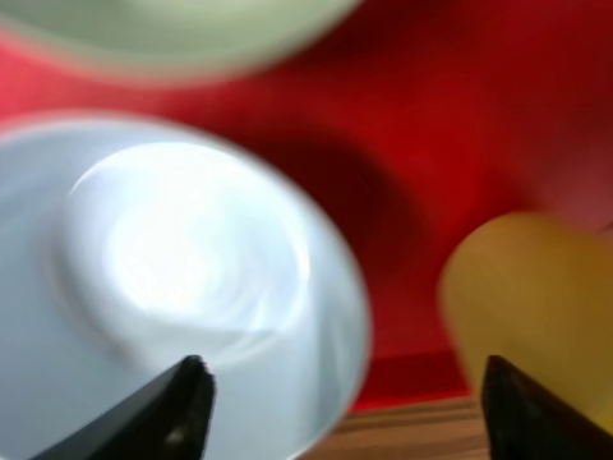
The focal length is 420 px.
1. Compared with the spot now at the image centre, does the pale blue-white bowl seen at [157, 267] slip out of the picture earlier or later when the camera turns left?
later
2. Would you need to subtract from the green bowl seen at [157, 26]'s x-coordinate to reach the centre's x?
no
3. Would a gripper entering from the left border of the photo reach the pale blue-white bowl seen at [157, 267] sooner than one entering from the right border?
yes
